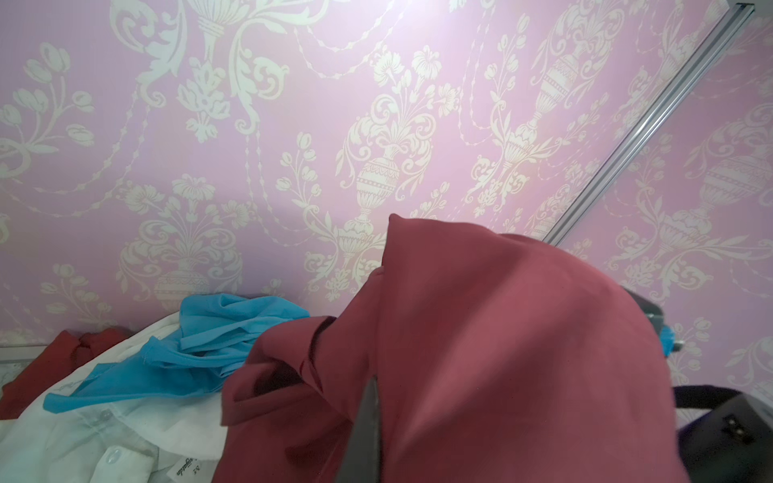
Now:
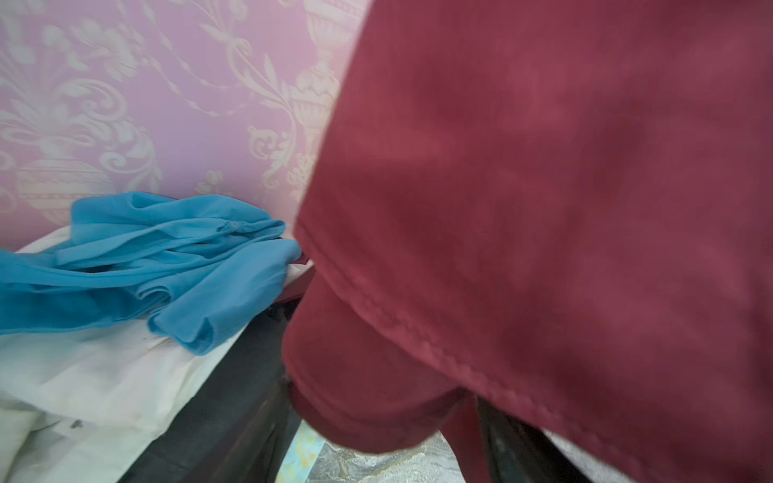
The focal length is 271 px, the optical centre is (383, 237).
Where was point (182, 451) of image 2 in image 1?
out of view
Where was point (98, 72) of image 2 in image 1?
[226, 224]
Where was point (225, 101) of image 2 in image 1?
[295, 238]
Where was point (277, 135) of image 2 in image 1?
[324, 257]
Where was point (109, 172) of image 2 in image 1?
[210, 278]
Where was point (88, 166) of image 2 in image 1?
[200, 275]
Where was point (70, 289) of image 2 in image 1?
[183, 370]
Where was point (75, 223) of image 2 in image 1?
[182, 314]
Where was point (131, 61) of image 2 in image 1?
[247, 218]
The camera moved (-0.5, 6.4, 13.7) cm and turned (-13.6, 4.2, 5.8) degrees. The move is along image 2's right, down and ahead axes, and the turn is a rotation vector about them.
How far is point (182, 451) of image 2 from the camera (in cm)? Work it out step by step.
Match in image 1: out of view, so can't triangulate
Estimated depth ≈ 21.0 cm
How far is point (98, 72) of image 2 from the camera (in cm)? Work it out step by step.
Match in image 1: (226, 224)
Lens distortion: small, but non-square pixels can throw off triangulation
Estimated depth ≈ 27.7 cm
